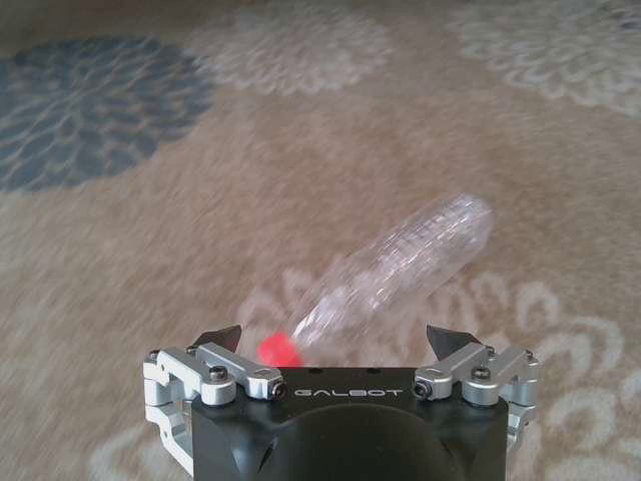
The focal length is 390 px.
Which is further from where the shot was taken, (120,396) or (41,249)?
(41,249)

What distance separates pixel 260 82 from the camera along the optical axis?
1.850 ft

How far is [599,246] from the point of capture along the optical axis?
0.384m

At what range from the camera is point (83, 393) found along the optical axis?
29.1cm

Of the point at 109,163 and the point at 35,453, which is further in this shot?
the point at 109,163

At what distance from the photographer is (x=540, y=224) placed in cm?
40.1

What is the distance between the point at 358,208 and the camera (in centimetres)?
41.2

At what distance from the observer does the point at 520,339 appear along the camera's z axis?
1.057 feet

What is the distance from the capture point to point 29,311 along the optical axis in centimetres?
33.3

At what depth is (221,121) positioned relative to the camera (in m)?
0.505

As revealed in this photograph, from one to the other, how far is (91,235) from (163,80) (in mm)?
293

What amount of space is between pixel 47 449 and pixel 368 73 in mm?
572

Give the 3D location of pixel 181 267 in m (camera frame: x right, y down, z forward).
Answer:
(-0.123, 0.022, 0.363)

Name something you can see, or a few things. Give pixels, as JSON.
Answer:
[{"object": "clear tube", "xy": [396, 271]}]

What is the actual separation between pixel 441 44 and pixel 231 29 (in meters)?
0.357

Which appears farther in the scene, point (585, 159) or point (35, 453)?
point (585, 159)

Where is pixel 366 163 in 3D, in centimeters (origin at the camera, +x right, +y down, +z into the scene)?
(6.0, -9.3, 45.8)

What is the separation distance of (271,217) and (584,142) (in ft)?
1.329
